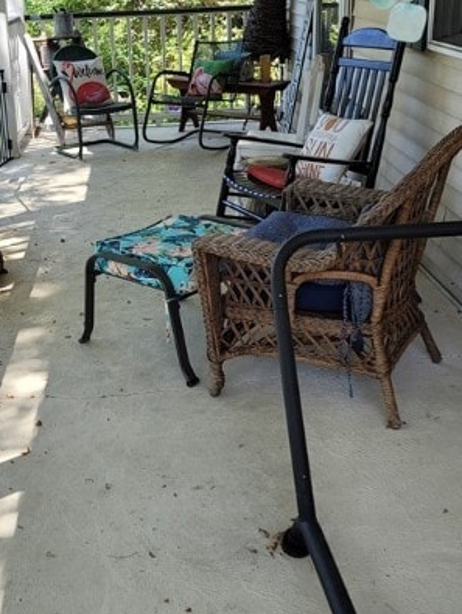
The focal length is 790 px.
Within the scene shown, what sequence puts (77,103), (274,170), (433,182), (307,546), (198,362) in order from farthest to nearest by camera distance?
(77,103)
(274,170)
(198,362)
(433,182)
(307,546)

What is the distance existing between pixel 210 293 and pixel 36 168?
3580 mm

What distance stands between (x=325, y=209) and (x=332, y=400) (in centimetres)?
87

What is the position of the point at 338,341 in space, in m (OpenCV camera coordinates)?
(0.34, 0.10, 2.57)

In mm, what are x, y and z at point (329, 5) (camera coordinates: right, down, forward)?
(751, -2304, 5842)

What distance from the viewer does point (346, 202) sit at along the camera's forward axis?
3.18 m

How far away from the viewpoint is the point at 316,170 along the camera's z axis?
147 inches

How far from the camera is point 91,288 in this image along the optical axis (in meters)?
3.06

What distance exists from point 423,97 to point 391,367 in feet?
5.92

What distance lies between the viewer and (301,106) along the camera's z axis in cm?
581

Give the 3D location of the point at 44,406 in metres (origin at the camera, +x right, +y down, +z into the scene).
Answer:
(-0.63, 0.33, 2.69)

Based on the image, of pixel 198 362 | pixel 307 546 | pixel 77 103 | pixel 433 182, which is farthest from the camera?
pixel 77 103

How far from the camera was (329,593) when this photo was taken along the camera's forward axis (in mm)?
1696

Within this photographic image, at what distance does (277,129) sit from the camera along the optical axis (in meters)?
6.51

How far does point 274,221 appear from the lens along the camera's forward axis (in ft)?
10.1

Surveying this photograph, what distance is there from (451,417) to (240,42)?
5154mm

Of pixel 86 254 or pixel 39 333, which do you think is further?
pixel 86 254

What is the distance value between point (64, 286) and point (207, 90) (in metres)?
3.24

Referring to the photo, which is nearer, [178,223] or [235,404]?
[235,404]

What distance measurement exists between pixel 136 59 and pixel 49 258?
21.8ft

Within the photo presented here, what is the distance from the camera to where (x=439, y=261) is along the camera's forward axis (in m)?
3.68

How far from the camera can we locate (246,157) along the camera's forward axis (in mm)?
4012
